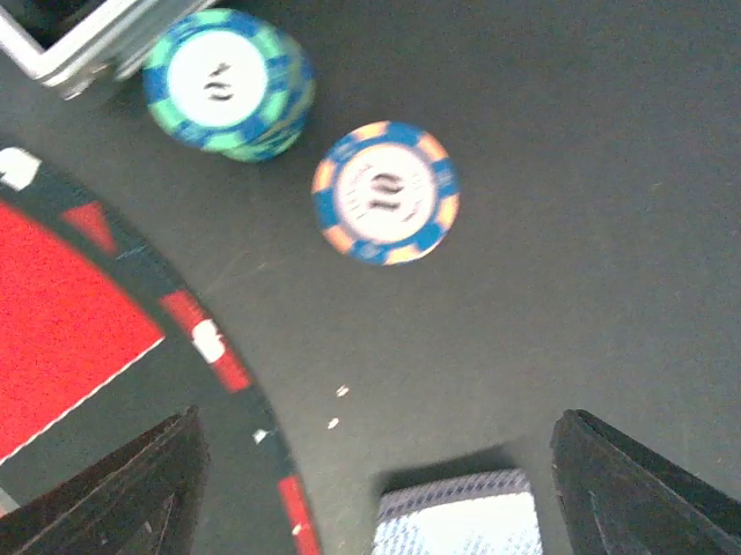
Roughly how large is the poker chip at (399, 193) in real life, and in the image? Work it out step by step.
Real size ≈ 4.1 cm
Endpoints: (313, 193), (457, 193)
Size in the image = 457 − 313 = 144 px
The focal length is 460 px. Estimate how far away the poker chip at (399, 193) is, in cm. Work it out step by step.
Distance = focal length × real size / size in the image = 460 × 4.1 / 144 = 13.1 cm
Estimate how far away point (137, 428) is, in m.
0.18
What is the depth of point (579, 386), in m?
0.19
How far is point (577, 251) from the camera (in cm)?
18.6
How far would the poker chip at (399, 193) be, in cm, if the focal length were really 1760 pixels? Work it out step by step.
Distance = focal length × real size / size in the image = 1760 × 4.1 / 144 = 50.1 cm
